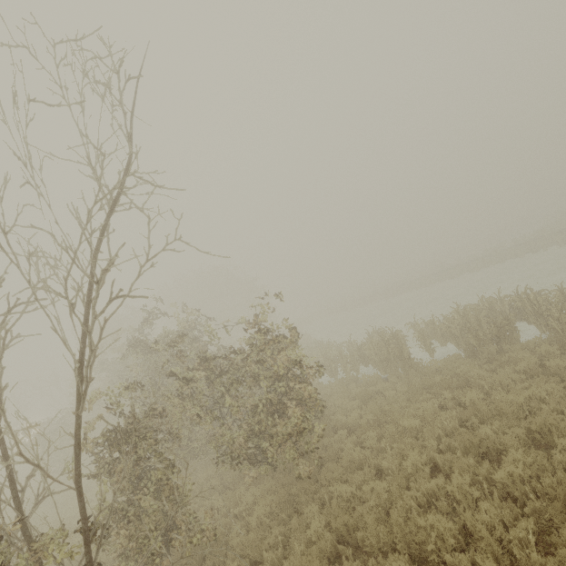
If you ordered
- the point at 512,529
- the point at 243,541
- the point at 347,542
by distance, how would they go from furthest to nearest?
the point at 243,541, the point at 347,542, the point at 512,529

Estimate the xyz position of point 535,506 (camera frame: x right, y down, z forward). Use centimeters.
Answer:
(429, 381, 490)

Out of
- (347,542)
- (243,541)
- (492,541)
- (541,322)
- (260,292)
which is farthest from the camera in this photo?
(260,292)

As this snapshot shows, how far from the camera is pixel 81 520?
11.9ft

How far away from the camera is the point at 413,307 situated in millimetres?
31647

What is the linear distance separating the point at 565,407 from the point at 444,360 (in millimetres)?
5499

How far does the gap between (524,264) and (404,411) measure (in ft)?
91.7

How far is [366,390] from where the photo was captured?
37.9 ft

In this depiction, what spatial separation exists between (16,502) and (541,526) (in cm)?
792

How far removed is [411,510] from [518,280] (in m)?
25.2

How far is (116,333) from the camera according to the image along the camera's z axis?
53.1 ft

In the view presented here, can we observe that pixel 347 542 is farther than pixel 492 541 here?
Yes

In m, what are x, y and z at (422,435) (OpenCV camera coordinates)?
(3.74, 4.13, 7.77)

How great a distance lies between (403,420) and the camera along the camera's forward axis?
8514 mm

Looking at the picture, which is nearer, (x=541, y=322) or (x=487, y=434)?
(x=487, y=434)

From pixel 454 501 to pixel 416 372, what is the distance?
633 cm

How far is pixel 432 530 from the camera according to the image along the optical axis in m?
4.76

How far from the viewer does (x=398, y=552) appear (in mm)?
5271

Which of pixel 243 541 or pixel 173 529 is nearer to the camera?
pixel 173 529

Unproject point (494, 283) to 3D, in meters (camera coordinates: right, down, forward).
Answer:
(19.43, 0.10, 26.72)

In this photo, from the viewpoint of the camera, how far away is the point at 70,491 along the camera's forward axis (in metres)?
15.2

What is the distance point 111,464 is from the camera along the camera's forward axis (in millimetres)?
6181
